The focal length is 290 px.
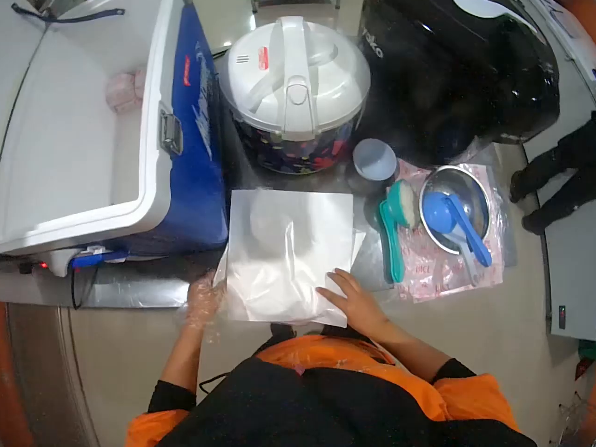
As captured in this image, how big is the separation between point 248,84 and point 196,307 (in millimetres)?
386

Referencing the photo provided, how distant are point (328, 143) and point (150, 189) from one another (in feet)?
1.063

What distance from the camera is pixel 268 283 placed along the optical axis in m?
0.552

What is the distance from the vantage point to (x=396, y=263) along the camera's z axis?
55.8 centimetres

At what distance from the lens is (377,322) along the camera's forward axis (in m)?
0.465

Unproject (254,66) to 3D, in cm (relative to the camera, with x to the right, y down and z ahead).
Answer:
(-6.3, -24.8, 39.7)

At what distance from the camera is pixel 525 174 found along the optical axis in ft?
4.326

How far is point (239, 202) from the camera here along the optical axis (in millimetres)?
567

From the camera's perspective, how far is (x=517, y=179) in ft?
4.381

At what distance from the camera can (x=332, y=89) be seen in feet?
1.288

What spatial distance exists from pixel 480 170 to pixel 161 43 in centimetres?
72.0

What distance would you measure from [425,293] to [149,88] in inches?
23.80

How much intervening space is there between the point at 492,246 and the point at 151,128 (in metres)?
0.712

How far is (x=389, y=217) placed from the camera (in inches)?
22.46

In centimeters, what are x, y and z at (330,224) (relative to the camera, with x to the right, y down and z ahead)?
(6.4, 0.3, 56.0)

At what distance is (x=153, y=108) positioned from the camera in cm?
25.4

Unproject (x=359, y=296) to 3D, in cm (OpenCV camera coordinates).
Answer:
(11.5, 13.3, 50.5)
